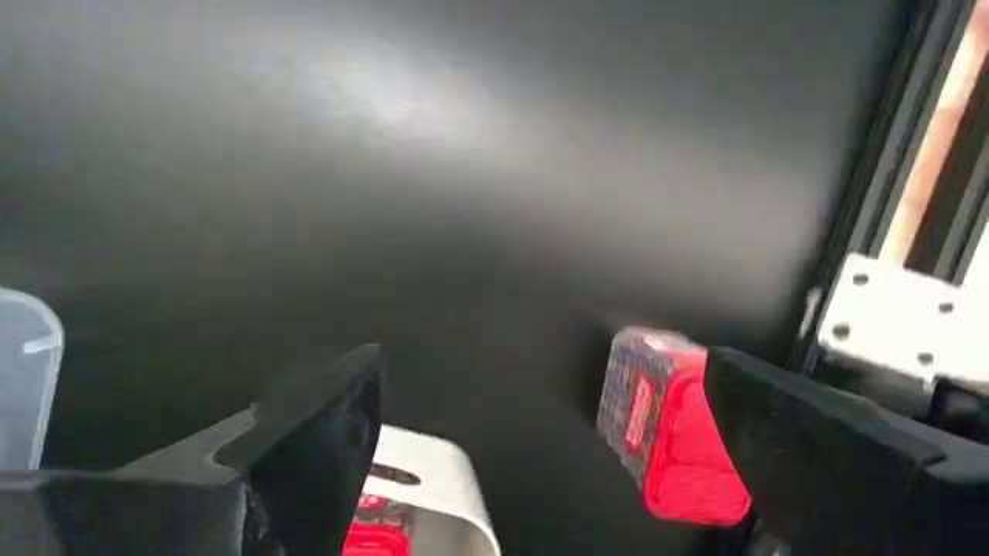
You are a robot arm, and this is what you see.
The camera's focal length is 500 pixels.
Of the two ends of the x-interval covering the metal rail at [873, 325] and the jar at [662, 440], which, right or left, is set by the metal rail at [873, 325]?
(1) left
(2) right
(2)
In the camera image, if the gripper moves a little to the left, is it moving away from or toward the metal rail at [873, 325]?
(1) away from
(2) toward
(1)
